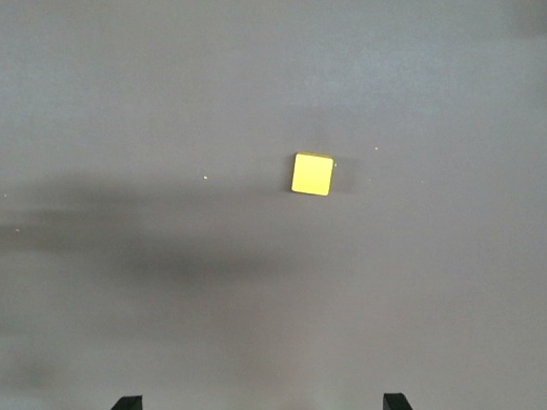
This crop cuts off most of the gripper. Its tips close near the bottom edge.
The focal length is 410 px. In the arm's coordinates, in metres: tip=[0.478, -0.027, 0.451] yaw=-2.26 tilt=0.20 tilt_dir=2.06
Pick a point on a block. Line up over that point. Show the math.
Block: at (312, 172)
Spot straight below the gripper: (303, 203)
Error right in the image ~ 0.015 m
Error up in the image ~ 0.048 m
Image right, in the arm's axes = (cos(yaw), sin(yaw)) = (cos(-2.26), sin(-2.26)) = (-0.636, -0.772)
Image up, in the arm's axes = (-sin(yaw), cos(yaw)) = (0.772, -0.636)
Move = error right * image right + error up * image up = 0.015 * (-0.636, -0.772) + 0.048 * (0.772, -0.636) = (0.028, -0.042) m
Goal = tip + move = (0.478, -0.027) + (0.028, -0.042) = (0.506, -0.069) m
Distance to move = sqrt(0.028**2 + (-0.042)**2) = 0.050 m
Lined up before the move (within 0.02 m)? 0.050 >= 0.02, so no
